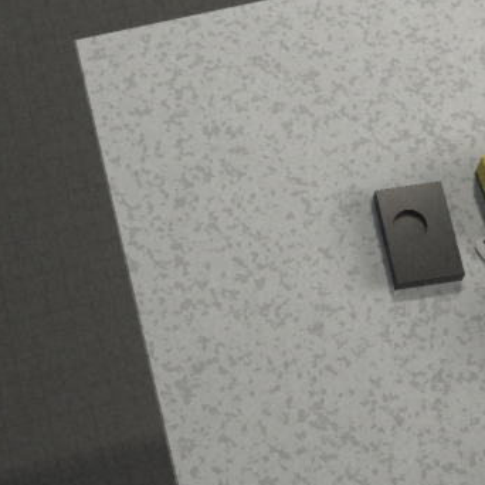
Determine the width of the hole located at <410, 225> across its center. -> 29 mm
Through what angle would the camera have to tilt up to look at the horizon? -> 67°
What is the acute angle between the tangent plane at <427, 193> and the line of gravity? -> 90°
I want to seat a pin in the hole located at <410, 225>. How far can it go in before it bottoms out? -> 5 mm
